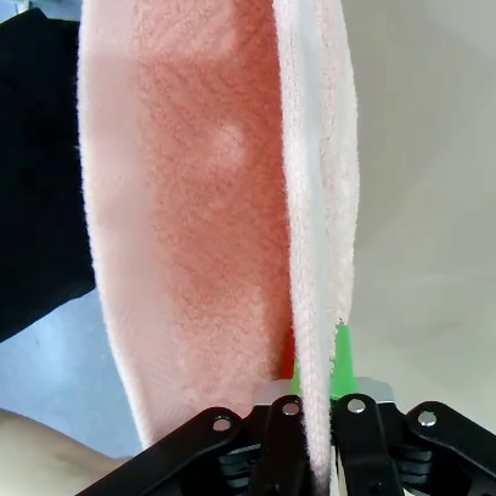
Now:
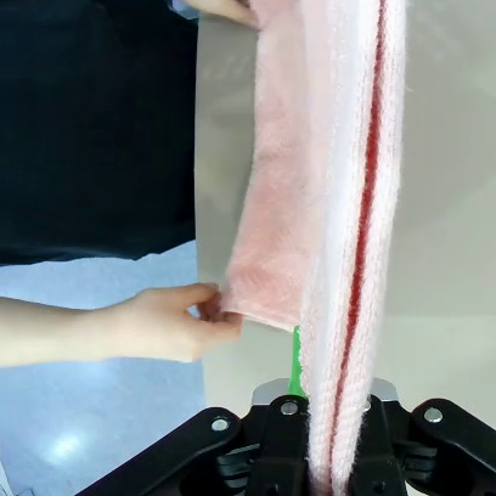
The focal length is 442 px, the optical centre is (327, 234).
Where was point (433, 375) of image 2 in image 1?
[375, 347]
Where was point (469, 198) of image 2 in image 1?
[397, 161]
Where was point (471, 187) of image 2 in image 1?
[397, 150]
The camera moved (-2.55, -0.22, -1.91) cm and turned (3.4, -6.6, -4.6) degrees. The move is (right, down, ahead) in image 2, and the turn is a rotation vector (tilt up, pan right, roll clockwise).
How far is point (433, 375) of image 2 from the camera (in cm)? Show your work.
Match in image 1: (375, 347)
Lens distortion: too large to triangulate
Estimated depth: about 49.2 cm
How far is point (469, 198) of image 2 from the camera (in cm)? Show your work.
Match in image 1: (397, 161)
Lens distortion: too large to triangulate
Estimated depth: about 46.2 cm
